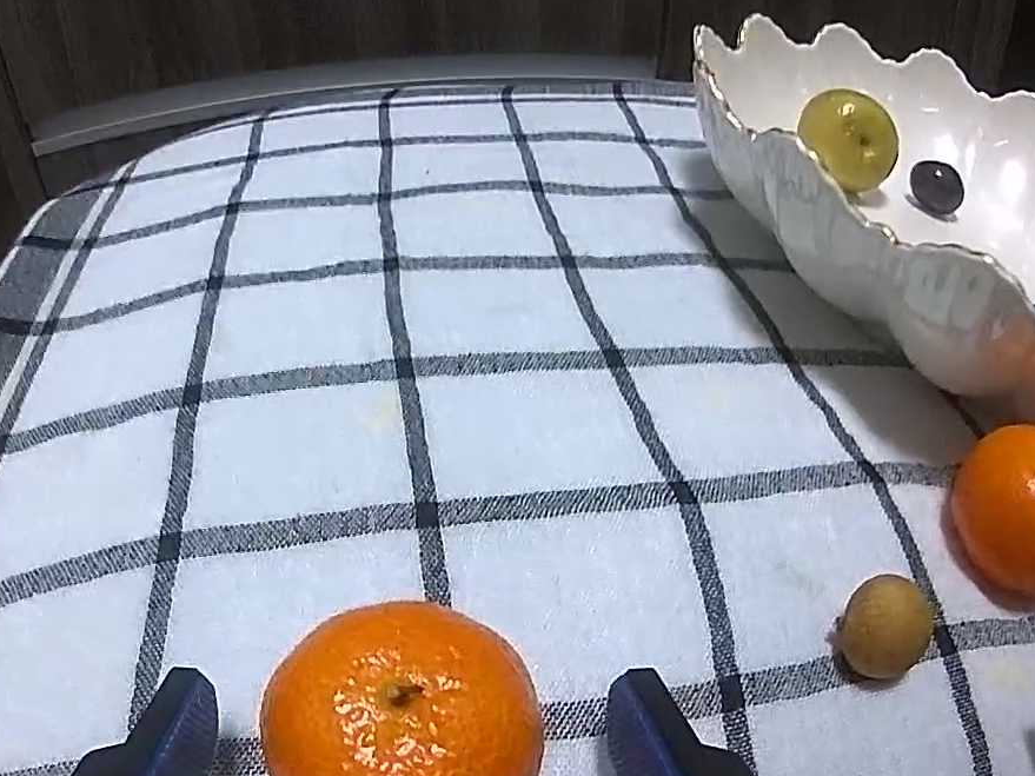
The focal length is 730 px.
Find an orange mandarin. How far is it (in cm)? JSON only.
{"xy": [403, 733], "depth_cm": 10.1}
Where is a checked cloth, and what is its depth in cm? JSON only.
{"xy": [303, 400], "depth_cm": 19.4}
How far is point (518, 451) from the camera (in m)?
0.180
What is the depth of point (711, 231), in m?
0.251
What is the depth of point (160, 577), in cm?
15.9
